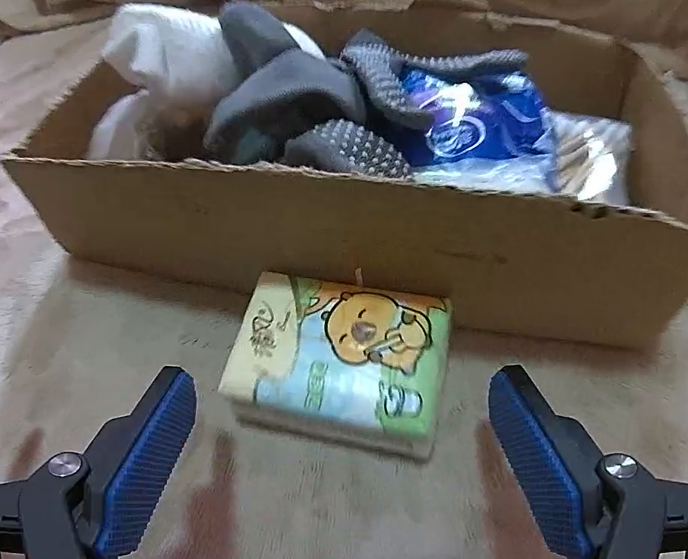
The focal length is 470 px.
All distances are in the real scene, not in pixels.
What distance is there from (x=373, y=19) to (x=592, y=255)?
14.8cm

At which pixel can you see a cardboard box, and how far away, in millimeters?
(350, 242), 132 millimeters

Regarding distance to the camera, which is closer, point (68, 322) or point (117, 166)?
point (117, 166)

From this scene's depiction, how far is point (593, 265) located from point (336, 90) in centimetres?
9.1

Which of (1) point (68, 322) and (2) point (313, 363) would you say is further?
(1) point (68, 322)

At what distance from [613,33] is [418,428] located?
0.34 metres

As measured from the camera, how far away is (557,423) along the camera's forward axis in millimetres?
89

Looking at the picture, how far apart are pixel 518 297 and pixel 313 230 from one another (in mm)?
66

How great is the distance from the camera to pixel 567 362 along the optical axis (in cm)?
15.2

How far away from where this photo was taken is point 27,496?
2.48 inches

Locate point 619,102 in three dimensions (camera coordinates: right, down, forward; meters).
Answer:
(0.133, -0.082, 0.183)

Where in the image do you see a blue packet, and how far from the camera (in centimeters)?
(485, 114), 14.2 centimeters

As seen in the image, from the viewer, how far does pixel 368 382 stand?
0.420 ft

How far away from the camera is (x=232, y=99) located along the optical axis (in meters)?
0.14

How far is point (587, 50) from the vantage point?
6.74 inches

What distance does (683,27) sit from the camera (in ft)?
0.86

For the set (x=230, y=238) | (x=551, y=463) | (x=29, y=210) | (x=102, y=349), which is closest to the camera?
(x=551, y=463)

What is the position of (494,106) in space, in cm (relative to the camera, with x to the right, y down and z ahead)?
(5.2, -5.8, 14.4)

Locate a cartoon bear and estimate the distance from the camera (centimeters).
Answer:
[362, 325], 13.7 centimeters

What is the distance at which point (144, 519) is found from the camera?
8.0cm
